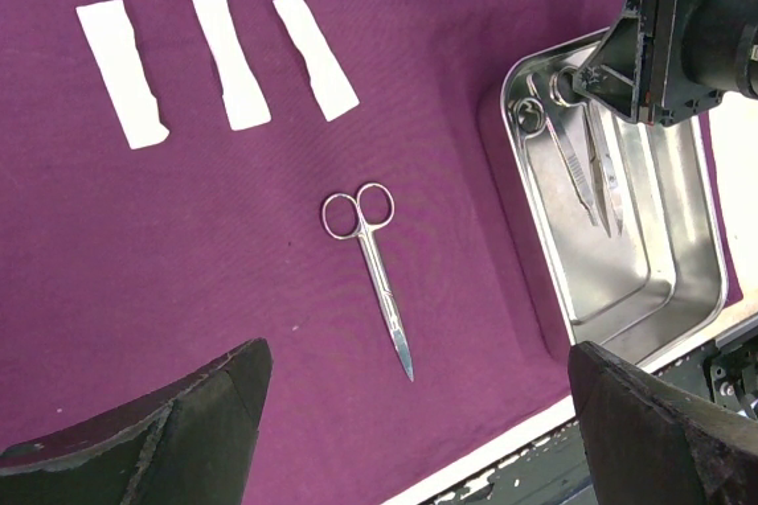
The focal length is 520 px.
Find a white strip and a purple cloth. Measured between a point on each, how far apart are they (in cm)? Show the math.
White strip: pixel (106, 23), depth ≈ 26.3 cm
Purple cloth: pixel (140, 262), depth ≈ 28.8 cm
Offset in the image plane ≈ 12.2 cm
Depth offset = 28.8 − 26.3 = 2.5 cm
Distance = √(offset in the image plane² + depth offset²) = √(12.2² + 2.5²) = 12.5 cm
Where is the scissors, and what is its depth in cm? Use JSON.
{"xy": [364, 229], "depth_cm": 33.5}
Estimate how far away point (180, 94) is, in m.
0.282
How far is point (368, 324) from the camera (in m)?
0.347
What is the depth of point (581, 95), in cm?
37.9
